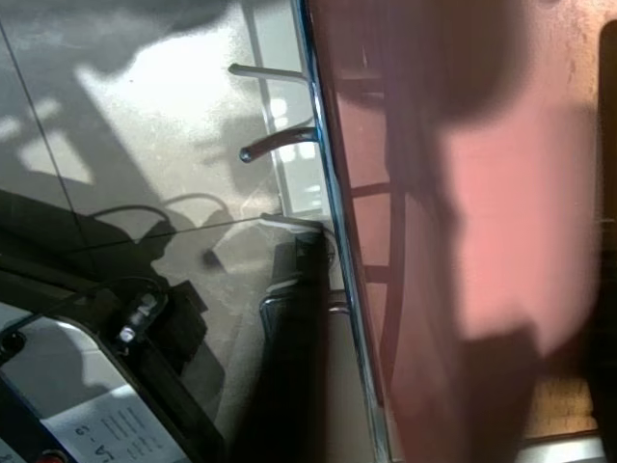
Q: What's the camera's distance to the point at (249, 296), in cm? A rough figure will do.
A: 74 cm
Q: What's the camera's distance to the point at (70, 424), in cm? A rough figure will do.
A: 62 cm
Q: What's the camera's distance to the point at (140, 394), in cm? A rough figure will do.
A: 61 cm
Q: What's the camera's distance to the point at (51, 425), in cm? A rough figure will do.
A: 62 cm
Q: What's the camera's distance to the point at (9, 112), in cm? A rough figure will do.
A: 76 cm
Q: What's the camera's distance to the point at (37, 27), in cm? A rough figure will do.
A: 73 cm
